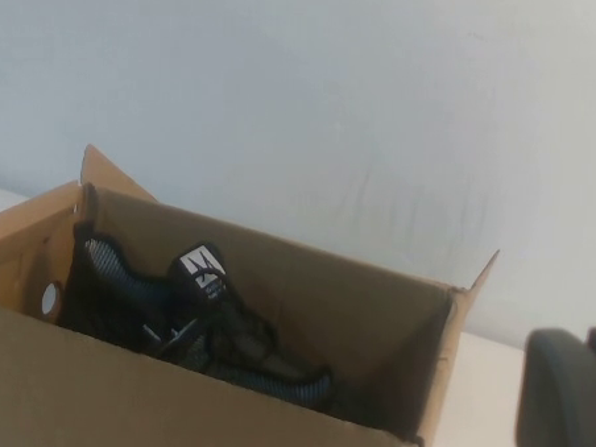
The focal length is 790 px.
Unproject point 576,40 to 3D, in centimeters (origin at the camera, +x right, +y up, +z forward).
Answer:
(23.3, 15.3, 67.8)

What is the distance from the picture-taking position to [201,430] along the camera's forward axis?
0.420m

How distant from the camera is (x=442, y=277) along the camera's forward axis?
31.68 inches

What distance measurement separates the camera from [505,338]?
2.624 ft

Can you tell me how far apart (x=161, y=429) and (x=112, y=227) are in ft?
0.850

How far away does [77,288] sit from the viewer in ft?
1.946

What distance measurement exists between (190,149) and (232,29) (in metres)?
0.139

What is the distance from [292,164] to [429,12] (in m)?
0.206

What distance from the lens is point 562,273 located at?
2.509ft

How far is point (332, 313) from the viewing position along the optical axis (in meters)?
0.617

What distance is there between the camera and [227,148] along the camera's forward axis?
0.832m

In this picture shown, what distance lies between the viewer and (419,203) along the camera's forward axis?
0.787 meters

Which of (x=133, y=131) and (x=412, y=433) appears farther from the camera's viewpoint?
(x=133, y=131)

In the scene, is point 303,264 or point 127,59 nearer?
point 303,264

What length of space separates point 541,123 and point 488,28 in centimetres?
9.7

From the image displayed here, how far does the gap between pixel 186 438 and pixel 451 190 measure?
1.411 ft

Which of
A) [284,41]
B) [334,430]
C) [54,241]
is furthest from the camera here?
[284,41]

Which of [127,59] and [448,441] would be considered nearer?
[448,441]

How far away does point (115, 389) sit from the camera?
16.86 inches

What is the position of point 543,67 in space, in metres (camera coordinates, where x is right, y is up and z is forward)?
(0.211, 0.134, 0.695)

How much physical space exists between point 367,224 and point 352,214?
0.018m

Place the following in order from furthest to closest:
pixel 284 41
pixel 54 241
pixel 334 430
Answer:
1. pixel 284 41
2. pixel 54 241
3. pixel 334 430

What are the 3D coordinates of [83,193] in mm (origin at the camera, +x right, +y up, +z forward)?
(-174, 25, 641)
